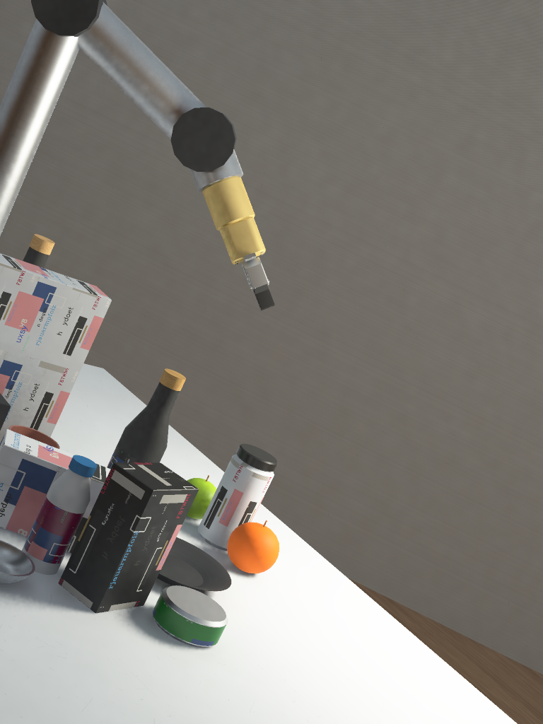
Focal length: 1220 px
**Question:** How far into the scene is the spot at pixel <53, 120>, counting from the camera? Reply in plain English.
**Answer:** Seen from the camera, the spot at pixel <53, 120> lies at a depth of 3.96m.

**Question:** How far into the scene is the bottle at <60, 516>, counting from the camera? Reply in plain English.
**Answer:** Seen from the camera, the bottle at <60, 516> lies at a depth of 1.39m.

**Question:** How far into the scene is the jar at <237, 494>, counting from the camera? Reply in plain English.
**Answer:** Seen from the camera, the jar at <237, 494> lies at a depth of 1.73m.

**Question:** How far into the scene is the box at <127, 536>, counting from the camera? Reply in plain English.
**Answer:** Seen from the camera, the box at <127, 536> lies at a depth of 1.36m.

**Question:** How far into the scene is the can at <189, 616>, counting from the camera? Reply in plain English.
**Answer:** Seen from the camera, the can at <189, 616> lies at a depth of 1.39m.

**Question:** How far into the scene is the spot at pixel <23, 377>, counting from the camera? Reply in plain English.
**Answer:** Seen from the camera, the spot at pixel <23, 377> lies at a depth of 1.58m.

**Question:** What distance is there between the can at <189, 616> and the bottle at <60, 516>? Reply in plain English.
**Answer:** A string stretched from the can at <189, 616> to the bottle at <60, 516> would measure 0.19m.

